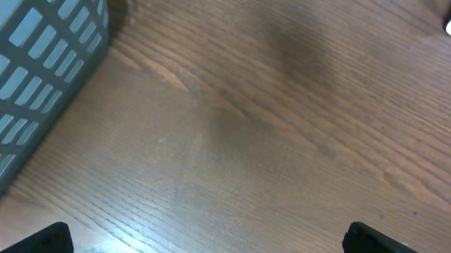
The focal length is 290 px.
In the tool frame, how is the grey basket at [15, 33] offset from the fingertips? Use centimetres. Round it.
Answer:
12 centimetres to the left, 5 centimetres up, 12 centimetres forward
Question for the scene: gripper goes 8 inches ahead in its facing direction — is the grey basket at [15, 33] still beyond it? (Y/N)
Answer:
N
